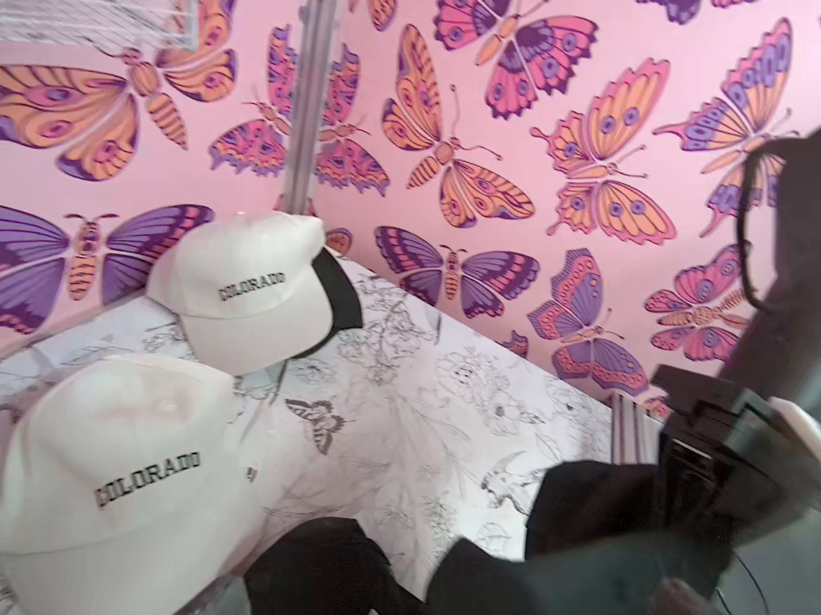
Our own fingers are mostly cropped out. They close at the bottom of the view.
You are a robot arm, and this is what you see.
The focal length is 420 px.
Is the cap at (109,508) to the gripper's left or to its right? left
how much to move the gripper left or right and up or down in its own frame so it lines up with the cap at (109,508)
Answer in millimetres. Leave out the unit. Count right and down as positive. (-288, 172)
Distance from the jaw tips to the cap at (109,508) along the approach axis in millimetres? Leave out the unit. 200
